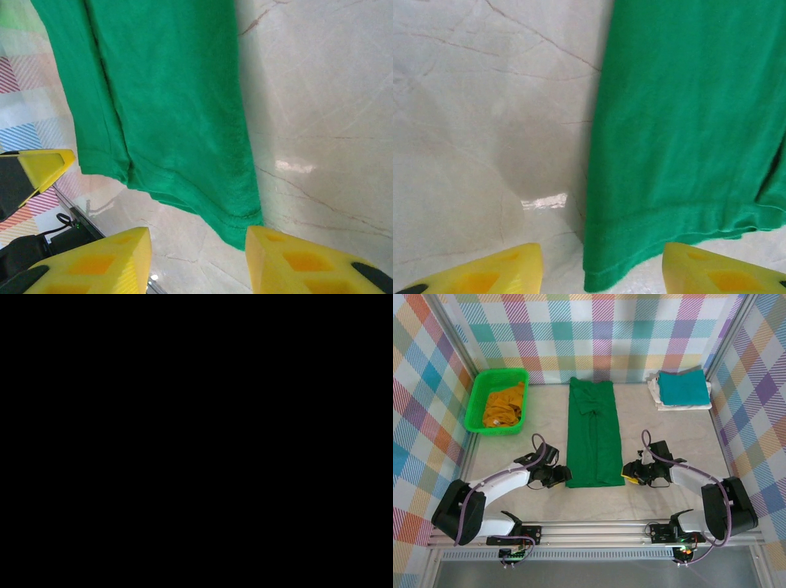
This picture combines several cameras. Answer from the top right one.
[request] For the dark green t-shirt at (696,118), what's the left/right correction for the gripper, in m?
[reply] Right: 0.045 meters.
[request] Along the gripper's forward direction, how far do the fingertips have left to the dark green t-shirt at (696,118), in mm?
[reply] 50 millimeters.
